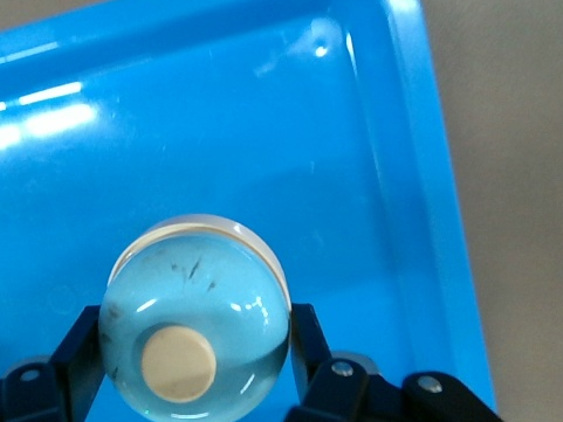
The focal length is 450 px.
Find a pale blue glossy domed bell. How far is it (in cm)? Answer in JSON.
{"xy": [198, 338], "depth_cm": 11.6}
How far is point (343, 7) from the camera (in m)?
0.20
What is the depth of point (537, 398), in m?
0.23
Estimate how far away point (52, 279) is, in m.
0.23
